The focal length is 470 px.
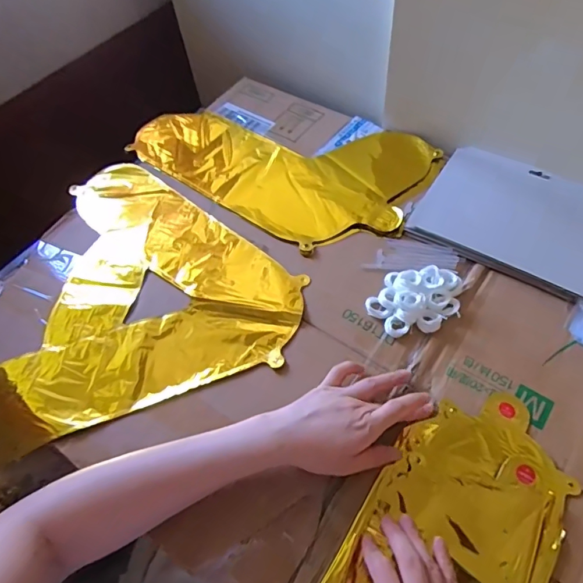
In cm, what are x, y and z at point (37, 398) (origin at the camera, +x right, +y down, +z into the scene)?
(-26.8, 11.3, 49.3)

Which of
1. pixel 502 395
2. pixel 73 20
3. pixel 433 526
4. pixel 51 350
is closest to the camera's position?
pixel 433 526

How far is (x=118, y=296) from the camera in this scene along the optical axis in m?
0.571

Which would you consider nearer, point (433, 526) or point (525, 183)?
point (433, 526)

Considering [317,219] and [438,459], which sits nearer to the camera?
[438,459]

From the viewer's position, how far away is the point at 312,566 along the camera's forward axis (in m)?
0.397

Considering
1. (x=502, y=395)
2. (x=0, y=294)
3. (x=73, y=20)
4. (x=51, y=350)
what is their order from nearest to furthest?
(x=502, y=395), (x=51, y=350), (x=0, y=294), (x=73, y=20)

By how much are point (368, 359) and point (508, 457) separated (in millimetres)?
154

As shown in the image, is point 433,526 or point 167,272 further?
point 167,272

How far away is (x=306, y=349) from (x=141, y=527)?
8.70 inches

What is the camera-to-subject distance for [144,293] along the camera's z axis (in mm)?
550

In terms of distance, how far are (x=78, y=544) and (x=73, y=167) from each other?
0.978m

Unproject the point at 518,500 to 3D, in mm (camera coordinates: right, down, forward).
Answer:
(193, 178, 397)

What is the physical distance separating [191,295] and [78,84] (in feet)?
2.469

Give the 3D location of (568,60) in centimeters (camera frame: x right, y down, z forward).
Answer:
(35.5, -29.6, 59.9)

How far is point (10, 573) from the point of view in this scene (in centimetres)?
31.8

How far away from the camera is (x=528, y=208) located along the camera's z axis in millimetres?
569

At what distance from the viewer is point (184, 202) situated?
2.031 ft

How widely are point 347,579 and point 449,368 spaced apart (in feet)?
0.708

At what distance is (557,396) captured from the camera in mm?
456

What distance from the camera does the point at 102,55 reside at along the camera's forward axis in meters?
1.050

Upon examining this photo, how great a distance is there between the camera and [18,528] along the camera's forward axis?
1.098ft

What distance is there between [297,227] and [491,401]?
29.7cm
